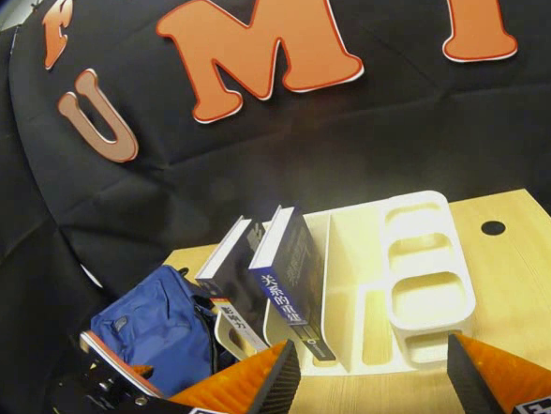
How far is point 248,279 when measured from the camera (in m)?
0.421

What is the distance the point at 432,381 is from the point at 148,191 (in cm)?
84.8

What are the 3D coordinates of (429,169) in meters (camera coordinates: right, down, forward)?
(0.344, -0.100, 0.611)

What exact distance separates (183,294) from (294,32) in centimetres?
63.5

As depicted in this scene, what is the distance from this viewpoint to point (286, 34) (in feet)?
1.580

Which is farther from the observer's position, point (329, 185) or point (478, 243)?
point (329, 185)

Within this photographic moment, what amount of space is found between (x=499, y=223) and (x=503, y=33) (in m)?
0.469

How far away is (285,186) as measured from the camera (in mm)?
726

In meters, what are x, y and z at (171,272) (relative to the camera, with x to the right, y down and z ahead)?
(-0.259, 0.172, 0.686)

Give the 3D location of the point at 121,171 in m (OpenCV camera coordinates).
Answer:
(-0.466, -0.117, 0.803)

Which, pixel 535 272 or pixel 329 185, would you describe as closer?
pixel 535 272

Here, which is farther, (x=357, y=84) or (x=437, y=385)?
(x=357, y=84)

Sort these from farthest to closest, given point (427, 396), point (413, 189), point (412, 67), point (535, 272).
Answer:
1. point (413, 189)
2. point (412, 67)
3. point (535, 272)
4. point (427, 396)

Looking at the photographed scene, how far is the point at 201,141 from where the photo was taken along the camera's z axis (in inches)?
27.03

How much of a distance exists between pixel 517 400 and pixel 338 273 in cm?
48.6

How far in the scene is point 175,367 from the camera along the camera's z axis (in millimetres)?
464

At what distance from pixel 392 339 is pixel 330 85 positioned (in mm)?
532

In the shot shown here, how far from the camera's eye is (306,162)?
2.199 feet

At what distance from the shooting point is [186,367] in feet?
1.514

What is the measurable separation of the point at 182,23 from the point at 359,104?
0.430 m

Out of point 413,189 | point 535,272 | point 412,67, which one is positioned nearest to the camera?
point 535,272

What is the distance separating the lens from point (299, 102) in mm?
577

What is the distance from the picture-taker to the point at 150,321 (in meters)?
0.576
